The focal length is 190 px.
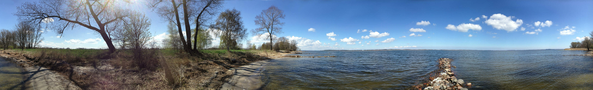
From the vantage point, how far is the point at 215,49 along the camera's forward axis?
28.4 m

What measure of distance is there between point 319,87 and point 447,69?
7.92 meters

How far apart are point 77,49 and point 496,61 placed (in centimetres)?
4238

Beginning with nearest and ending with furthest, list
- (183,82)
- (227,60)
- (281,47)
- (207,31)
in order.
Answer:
(183,82)
(227,60)
(207,31)
(281,47)

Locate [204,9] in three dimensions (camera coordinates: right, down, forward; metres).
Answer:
(-6.69, -2.54, 13.90)

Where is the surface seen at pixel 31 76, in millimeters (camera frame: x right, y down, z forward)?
(-7557, 909, 5457)

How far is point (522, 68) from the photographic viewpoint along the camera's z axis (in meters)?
10.8

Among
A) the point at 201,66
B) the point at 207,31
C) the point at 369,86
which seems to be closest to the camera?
the point at 369,86

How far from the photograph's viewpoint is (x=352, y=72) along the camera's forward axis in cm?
905

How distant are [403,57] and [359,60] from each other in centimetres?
1141

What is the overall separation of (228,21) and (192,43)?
10238mm

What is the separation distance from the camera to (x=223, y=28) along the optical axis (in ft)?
74.0

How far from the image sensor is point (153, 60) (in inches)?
293

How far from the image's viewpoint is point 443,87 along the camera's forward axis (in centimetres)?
571

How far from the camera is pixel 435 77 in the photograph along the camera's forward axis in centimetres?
770

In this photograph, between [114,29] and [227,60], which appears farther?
[227,60]

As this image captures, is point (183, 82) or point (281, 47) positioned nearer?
point (183, 82)

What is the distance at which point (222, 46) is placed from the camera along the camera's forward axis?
33562 millimetres

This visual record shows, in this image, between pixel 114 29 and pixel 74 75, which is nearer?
pixel 74 75

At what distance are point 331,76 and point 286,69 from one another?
2.73 metres

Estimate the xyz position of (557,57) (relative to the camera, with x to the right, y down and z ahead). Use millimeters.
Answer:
(28291, 1389, 20734)

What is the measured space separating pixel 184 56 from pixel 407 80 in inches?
449

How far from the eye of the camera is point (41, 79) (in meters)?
5.12
